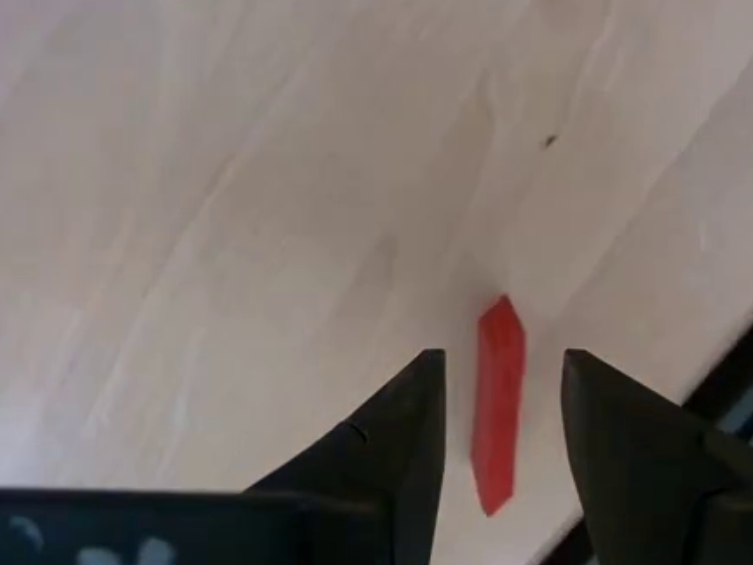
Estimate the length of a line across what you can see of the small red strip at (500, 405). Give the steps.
Actual size ≈ 1.1 cm
Opposite edges: (474, 404), (519, 406)
Apparent size = √((519 − 474)² + (406 − 404)²) = 45 px
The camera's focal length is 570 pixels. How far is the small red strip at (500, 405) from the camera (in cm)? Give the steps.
Distance = focal length × actual size / apparent size = 570 × 1.1 / 45 = 13.9 cm
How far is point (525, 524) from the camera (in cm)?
16.3
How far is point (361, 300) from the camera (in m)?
0.133
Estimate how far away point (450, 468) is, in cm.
15.2
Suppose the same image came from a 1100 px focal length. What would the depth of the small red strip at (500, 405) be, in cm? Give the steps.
Distance = focal length × actual size / apparent size = 1100 × 1.1 / 45 = 26.9 cm
